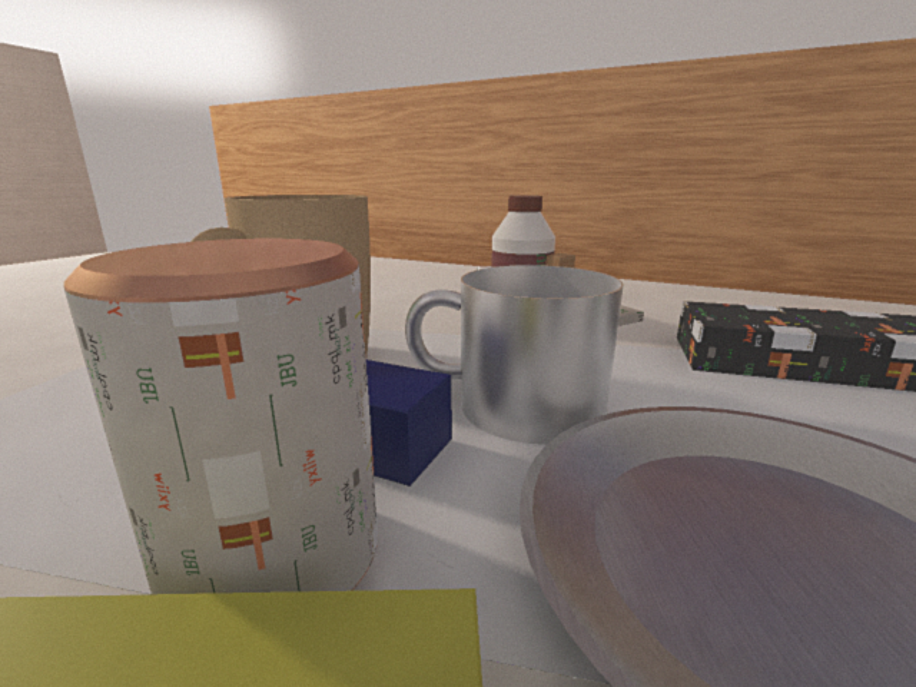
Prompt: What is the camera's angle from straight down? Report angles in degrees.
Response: 70

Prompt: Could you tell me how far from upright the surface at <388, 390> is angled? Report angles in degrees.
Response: 90

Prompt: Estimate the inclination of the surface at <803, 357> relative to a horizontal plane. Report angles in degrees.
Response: 90

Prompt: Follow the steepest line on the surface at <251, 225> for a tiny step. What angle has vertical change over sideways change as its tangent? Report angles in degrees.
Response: 90

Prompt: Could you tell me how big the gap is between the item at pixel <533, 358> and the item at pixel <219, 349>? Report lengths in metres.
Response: 0.083

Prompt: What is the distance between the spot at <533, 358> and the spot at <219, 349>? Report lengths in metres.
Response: 0.151

